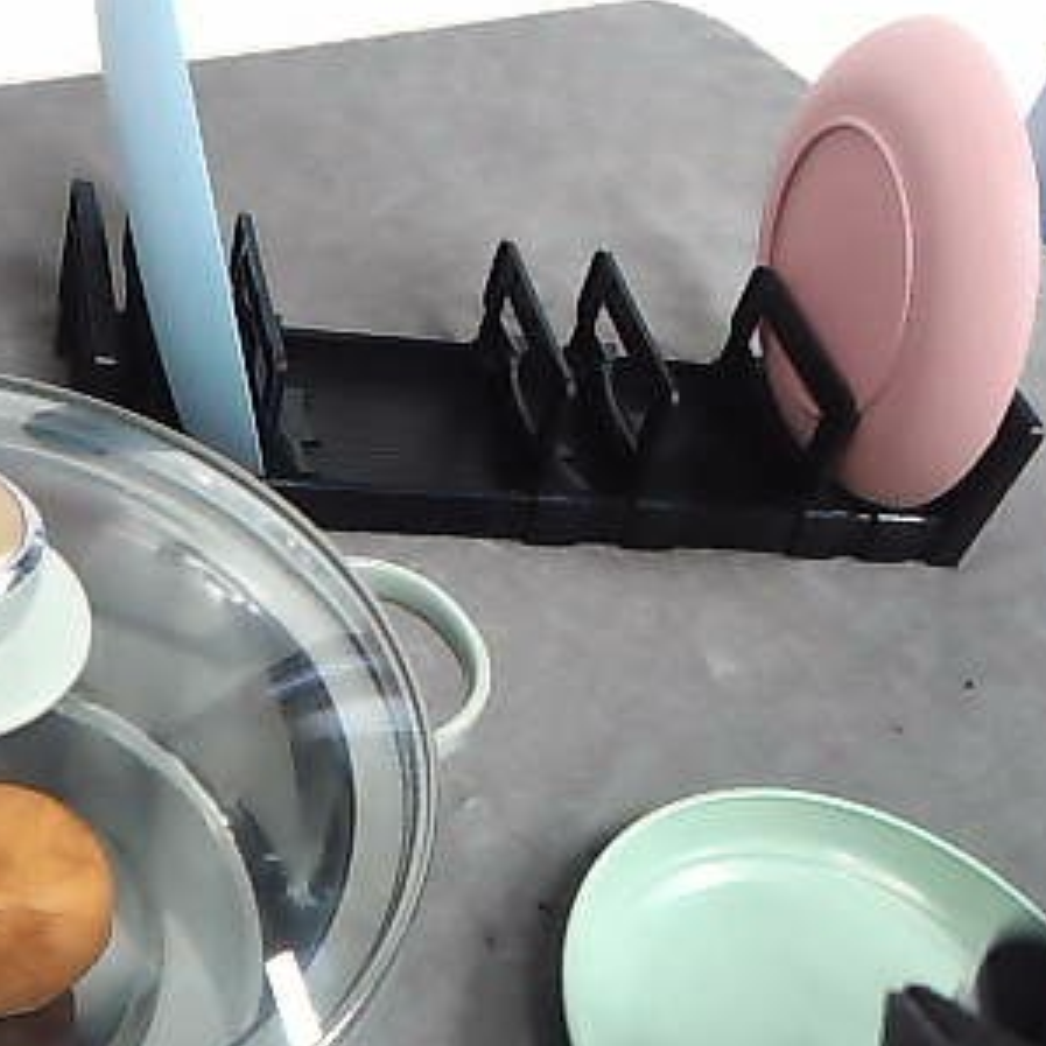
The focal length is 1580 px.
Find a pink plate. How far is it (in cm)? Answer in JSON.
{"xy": [900, 211], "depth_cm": 61.5}
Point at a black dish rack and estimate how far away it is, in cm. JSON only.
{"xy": [512, 432], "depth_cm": 70.3}
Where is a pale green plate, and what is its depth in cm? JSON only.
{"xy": [746, 928], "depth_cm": 55.2}
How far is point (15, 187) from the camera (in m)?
0.778
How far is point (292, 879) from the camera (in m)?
0.410
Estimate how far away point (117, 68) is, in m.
0.508
